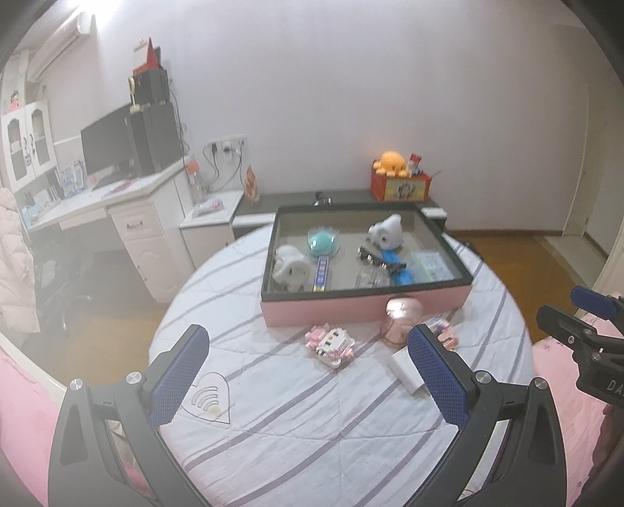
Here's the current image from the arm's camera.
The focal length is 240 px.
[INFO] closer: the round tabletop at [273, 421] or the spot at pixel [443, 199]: the round tabletop at [273, 421]
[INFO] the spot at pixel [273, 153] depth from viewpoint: 1328 mm
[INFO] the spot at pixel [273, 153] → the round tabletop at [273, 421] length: 1381 mm
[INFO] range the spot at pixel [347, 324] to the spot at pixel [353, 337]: 22 mm
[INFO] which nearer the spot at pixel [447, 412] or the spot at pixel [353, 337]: the spot at pixel [447, 412]
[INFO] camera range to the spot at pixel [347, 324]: 300 mm
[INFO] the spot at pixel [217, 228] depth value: 1175 mm
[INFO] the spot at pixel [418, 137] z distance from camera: 1272 mm
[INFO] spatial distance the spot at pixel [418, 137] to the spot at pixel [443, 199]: 511 mm
